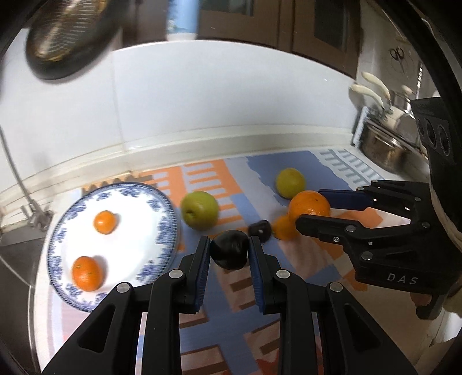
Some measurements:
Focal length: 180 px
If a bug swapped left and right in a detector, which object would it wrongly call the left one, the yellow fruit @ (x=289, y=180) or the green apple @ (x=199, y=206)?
the yellow fruit
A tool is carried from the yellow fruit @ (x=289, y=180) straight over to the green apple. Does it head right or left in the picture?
left
